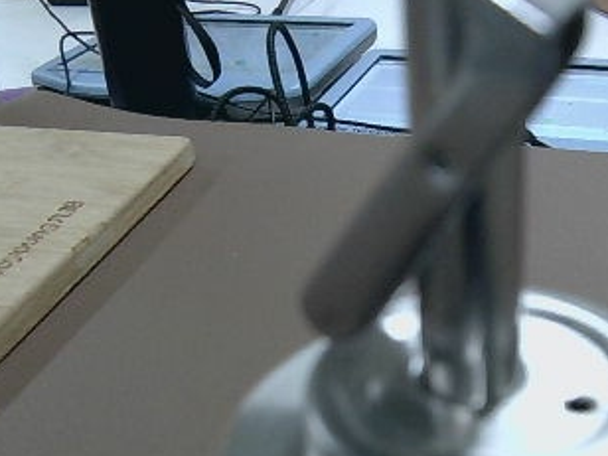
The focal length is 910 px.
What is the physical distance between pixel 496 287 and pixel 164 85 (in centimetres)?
64.6

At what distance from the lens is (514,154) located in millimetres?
133

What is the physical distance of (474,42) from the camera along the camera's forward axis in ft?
0.411

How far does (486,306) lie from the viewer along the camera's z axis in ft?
0.486

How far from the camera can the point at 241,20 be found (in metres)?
1.033

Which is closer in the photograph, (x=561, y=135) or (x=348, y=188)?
(x=348, y=188)

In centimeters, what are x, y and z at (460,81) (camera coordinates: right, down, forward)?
(2.2, -2.0, 12.8)

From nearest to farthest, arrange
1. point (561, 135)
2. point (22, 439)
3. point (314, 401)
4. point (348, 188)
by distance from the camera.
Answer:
1. point (314, 401)
2. point (22, 439)
3. point (348, 188)
4. point (561, 135)

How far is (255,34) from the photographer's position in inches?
38.86

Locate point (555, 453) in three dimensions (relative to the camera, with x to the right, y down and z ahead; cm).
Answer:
(4.2, 3.7, 14.6)

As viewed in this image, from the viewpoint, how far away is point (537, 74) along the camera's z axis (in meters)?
0.122

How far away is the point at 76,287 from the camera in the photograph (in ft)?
1.416

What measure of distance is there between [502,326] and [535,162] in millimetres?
367

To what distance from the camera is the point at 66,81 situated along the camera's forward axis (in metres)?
0.914

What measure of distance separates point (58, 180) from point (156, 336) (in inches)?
5.57

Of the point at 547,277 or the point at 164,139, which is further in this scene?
the point at 164,139

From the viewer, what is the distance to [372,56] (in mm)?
901

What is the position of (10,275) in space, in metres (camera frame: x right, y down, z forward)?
(-0.127, 0.021, 0.415)

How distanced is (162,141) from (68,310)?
14.6 cm

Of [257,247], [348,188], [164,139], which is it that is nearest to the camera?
[257,247]

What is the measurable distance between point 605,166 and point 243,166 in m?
0.202

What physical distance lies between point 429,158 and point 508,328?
37 mm

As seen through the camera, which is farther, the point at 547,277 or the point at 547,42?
the point at 547,277
